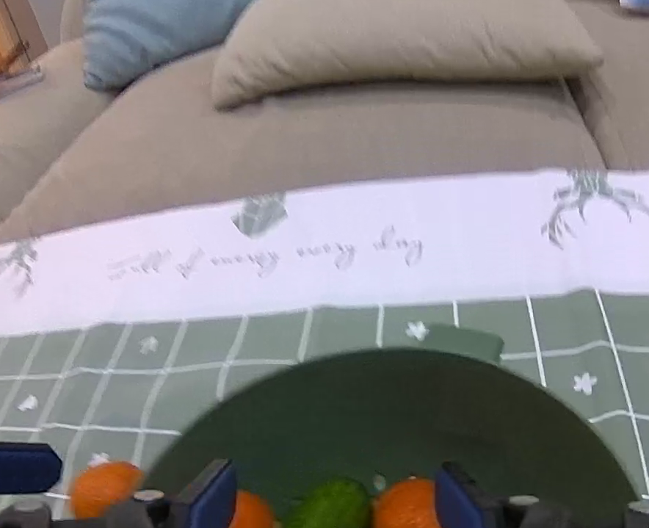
How far away from the viewer does pixel <511, 189> sit (millimeters)? A rough figure will do.
Depth: 422 mm.
Let me know the depth of pixel <200, 252>. (Unit: millimeters) A rough figure will do.
That's 445 mm.
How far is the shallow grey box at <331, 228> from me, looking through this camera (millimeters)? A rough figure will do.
I don't see a shallow grey box.
Please determine how far apart pixel <173, 381> and the dark green bowl at <550, 413> are. (Unit: millimeters) A rough figure will do.
I'd say 237 mm.
